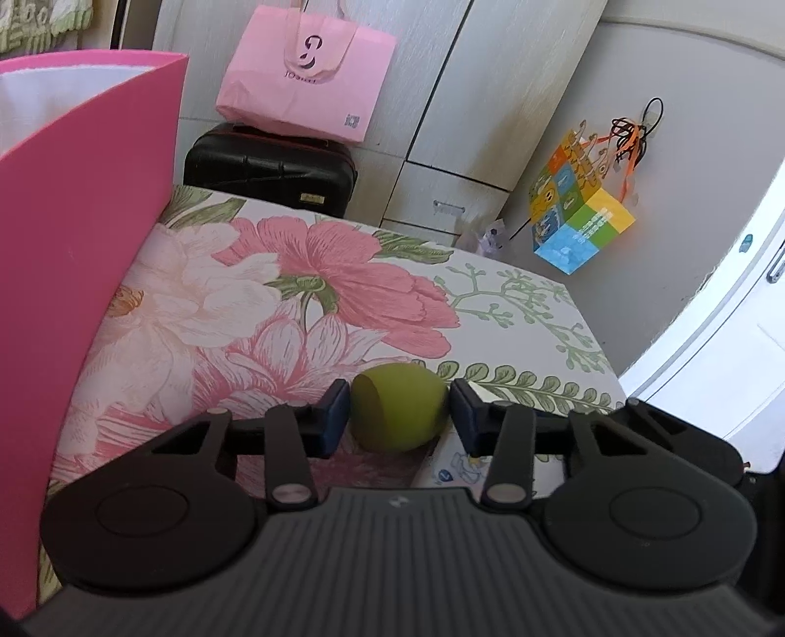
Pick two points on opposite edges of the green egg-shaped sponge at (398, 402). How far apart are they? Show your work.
Actual size ~ 3.7 cm
Edges: (397, 453), (400, 362)
Apparent size = sqrt((400 - 397)**2 + (453 - 362)**2) = 91 px
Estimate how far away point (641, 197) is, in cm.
57.5
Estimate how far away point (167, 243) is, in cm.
20.0
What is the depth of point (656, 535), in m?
0.039
